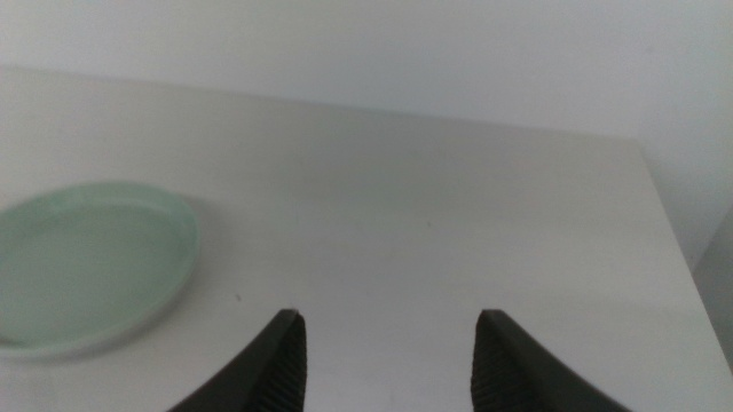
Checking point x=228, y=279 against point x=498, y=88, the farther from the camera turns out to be point x=498, y=88.
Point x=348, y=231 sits 0.473 metres from the camera.
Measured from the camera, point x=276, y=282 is 0.420 metres away.
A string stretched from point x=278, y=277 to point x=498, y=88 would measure 0.364 metres.
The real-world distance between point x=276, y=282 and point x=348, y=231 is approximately 0.086 metres.
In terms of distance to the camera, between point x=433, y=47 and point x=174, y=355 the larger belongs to point x=433, y=47.
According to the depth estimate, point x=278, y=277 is 0.424 metres from the camera.
